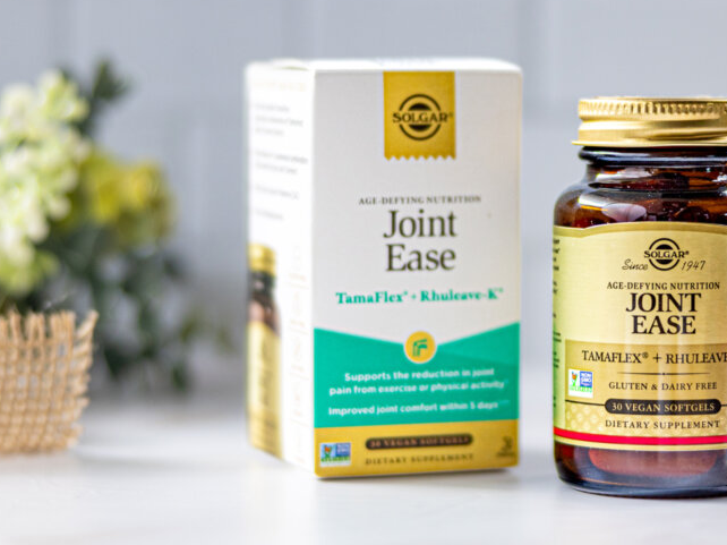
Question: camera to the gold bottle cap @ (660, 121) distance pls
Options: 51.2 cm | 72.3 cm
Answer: 51.2 cm

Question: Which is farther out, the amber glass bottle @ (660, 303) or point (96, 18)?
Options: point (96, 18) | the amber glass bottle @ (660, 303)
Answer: point (96, 18)

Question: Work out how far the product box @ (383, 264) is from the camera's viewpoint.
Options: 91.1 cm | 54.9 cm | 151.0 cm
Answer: 54.9 cm

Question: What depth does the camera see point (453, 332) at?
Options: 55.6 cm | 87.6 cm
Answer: 55.6 cm

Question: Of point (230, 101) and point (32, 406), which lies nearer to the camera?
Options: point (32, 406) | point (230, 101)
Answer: point (32, 406)

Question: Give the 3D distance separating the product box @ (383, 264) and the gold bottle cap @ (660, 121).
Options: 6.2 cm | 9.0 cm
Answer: 9.0 cm

